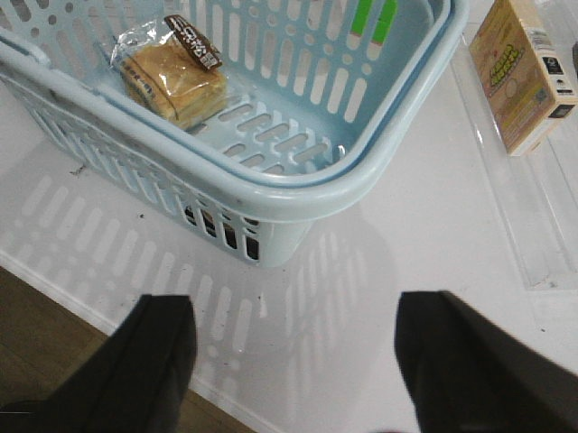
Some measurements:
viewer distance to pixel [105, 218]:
0.386 metres
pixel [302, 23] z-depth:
0.376 metres
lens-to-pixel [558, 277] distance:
0.404 metres
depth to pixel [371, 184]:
0.223 metres
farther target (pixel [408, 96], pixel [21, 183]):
pixel [21, 183]
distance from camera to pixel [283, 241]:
0.308 metres
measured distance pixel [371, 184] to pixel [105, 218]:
0.258 metres
